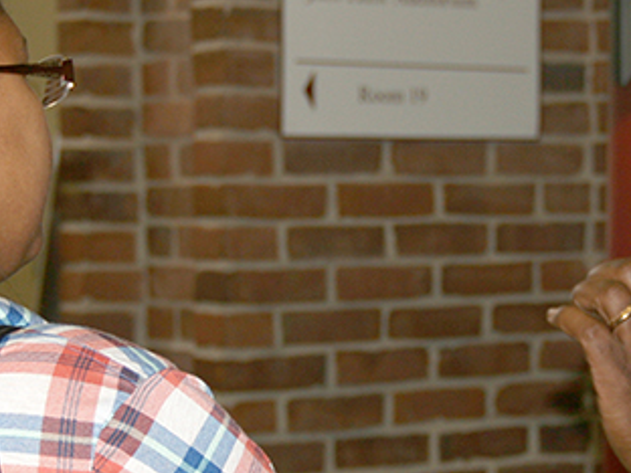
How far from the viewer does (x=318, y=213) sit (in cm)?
298

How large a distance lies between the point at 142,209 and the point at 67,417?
237 centimetres

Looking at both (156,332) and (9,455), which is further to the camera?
(156,332)

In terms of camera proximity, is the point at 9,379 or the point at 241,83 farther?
the point at 241,83

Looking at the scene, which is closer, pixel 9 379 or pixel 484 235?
pixel 9 379

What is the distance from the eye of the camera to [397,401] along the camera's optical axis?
3075mm

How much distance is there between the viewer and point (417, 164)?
308cm

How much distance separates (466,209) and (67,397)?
2.37 metres

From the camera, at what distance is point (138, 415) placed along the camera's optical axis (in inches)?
33.0

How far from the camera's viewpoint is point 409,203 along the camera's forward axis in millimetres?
3077

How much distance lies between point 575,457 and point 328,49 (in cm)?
113

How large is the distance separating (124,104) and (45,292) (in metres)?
0.47

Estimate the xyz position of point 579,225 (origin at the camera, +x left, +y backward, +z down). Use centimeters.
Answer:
(-62, -329, -3)

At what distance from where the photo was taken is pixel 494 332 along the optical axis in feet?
10.5

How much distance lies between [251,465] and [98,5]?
2.44m

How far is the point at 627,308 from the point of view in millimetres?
1253

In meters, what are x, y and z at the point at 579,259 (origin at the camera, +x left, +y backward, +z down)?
(-0.62, -3.29, 0.05)

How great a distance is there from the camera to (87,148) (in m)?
3.21

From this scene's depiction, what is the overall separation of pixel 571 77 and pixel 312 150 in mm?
695

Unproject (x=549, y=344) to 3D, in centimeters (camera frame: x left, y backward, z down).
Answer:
(-54, -325, 25)

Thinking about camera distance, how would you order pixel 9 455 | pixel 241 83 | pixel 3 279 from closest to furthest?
pixel 9 455
pixel 3 279
pixel 241 83

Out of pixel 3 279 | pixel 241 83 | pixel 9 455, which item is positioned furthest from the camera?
pixel 241 83

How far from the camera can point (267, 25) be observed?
292cm
